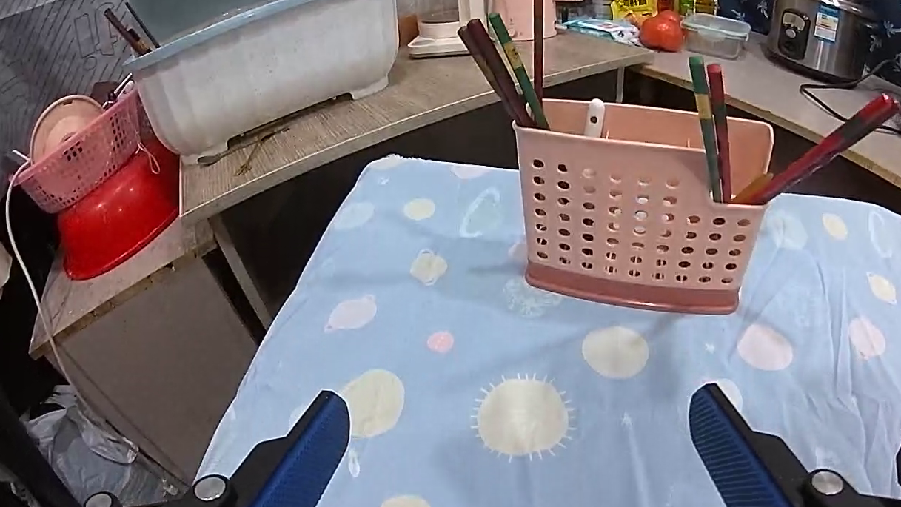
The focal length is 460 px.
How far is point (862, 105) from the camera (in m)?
0.688
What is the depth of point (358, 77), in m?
0.598
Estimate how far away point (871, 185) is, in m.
0.551
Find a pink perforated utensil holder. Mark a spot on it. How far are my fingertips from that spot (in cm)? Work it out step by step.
Where the fingertips would meet: at (515, 380), depth ≈ 13.1 cm
Pink perforated utensil holder: at (624, 223), depth ≈ 32.4 cm
Ahead = object depth − fingertip depth = 32.4 − 13.1 = 19.3 cm
Right of the fingertips ≈ 7.9 cm
Down from the fingertips ≈ -6.2 cm
Straight-line distance = √(ahead² + right² + down²) = √(19.3² + 7.9² + (-6.2)²) = 21.8 cm
